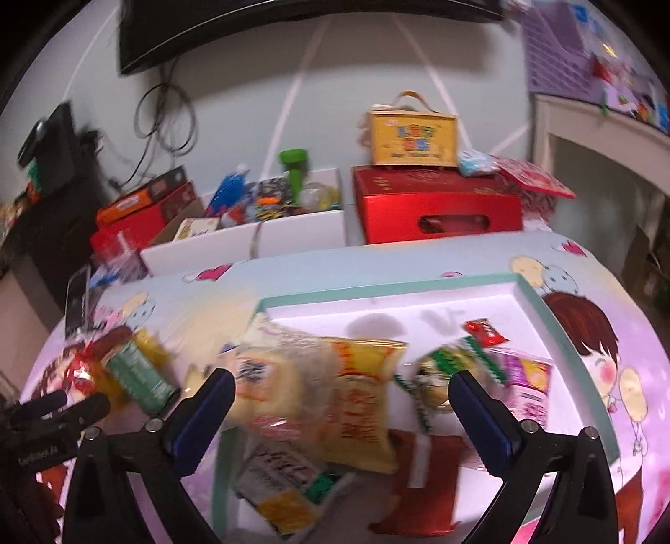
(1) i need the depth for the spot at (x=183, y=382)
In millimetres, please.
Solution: 217 mm.
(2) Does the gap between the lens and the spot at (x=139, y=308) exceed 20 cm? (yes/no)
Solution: Yes.
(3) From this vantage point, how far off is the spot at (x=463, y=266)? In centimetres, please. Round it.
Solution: 31 cm.
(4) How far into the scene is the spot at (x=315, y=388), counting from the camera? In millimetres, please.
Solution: 156 mm.
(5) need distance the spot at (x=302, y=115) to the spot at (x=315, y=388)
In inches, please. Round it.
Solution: 25 in.
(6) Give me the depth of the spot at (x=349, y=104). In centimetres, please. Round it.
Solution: 51 cm.
